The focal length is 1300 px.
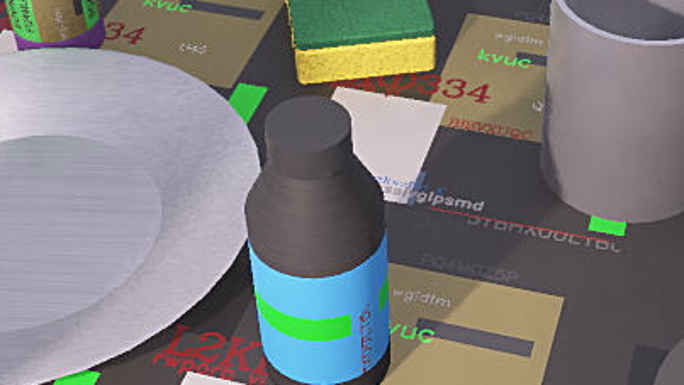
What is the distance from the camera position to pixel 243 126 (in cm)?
60.9

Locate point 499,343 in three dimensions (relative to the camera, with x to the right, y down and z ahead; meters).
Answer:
(0.065, 0.062, 0.534)

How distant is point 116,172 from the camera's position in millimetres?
617

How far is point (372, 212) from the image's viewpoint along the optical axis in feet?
1.519

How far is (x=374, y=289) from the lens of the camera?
48.3cm

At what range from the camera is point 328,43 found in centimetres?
64.6

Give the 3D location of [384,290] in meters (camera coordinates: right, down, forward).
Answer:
(0.016, 0.037, 0.493)

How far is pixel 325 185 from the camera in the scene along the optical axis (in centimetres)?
44.9

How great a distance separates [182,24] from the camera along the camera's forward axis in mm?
708

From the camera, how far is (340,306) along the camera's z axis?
1.561ft

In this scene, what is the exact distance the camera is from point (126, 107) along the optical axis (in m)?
0.640
